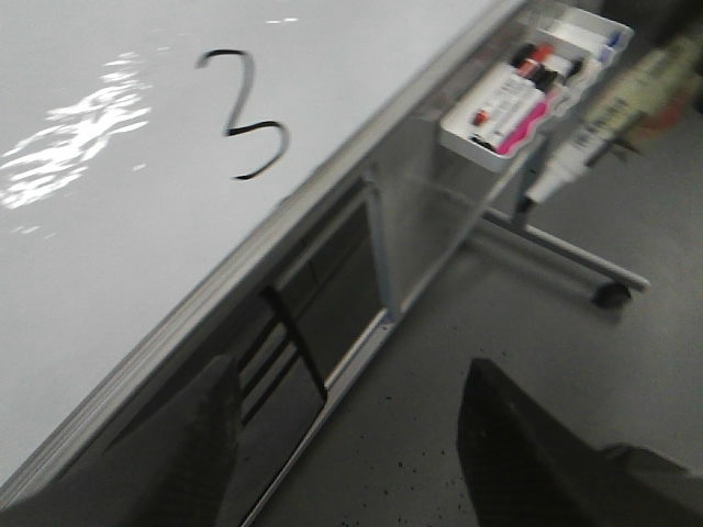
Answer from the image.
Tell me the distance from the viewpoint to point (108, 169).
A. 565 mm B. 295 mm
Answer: B.
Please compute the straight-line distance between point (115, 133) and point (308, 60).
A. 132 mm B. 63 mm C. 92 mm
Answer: A.
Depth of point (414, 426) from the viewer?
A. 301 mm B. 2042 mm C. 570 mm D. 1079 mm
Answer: D.
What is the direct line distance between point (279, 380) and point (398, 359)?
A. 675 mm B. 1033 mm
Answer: A.
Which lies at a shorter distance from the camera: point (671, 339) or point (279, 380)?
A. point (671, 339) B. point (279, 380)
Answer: B.
